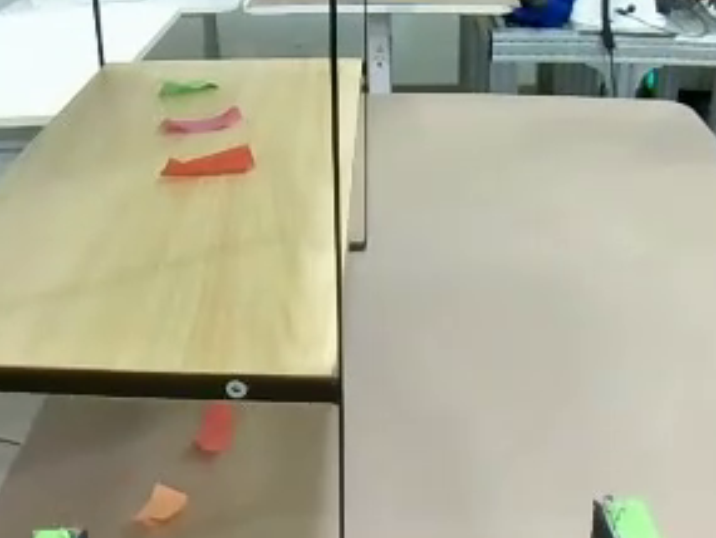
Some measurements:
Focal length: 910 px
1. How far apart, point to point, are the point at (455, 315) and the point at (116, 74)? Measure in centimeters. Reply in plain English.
From the point at (455, 315) to the point at (116, 74) it is 30.6 cm.
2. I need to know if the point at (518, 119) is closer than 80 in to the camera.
Yes
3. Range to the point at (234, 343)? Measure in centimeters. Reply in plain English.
The point at (234, 343) lies at roughly 34.4 cm from the camera.
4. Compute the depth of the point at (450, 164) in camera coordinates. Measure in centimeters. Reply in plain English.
The distance between the lens and the point at (450, 164) is 90.9 cm.
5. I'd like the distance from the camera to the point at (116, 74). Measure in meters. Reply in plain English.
The range from the camera to the point at (116, 74) is 0.647 m.
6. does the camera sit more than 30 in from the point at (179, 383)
No
